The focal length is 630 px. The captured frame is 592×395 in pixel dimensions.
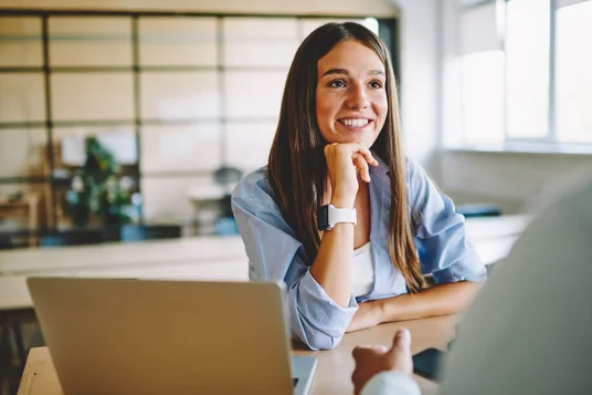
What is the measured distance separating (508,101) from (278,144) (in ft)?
16.6

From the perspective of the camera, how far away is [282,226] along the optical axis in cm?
145

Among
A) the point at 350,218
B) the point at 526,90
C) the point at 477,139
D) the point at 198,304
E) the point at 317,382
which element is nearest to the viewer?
the point at 198,304

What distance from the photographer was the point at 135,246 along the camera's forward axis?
351cm

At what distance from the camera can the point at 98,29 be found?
6.98 m

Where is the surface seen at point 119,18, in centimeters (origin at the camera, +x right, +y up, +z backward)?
(-195, 198, -700)

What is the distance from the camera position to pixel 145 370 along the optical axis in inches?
33.3

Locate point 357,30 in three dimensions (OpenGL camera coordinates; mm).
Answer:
(150, 409, -1557)

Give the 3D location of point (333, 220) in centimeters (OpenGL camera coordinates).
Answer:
(8, -5, -135)

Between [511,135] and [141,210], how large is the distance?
13.3ft

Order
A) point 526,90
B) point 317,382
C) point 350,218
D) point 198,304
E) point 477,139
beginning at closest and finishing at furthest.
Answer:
point 198,304
point 317,382
point 350,218
point 526,90
point 477,139

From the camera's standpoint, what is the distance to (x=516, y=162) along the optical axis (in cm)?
578

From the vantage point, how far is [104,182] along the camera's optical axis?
278 inches

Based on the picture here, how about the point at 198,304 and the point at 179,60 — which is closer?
the point at 198,304

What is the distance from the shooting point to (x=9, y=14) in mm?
6757

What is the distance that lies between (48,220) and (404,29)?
465 centimetres

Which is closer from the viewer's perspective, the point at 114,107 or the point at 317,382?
the point at 317,382

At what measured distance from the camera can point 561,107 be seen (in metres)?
5.36

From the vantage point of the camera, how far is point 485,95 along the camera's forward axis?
664 cm

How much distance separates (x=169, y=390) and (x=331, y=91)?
89 centimetres

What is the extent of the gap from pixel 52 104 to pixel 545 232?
713 centimetres

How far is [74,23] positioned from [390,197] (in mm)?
6257

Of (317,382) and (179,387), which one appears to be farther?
(317,382)
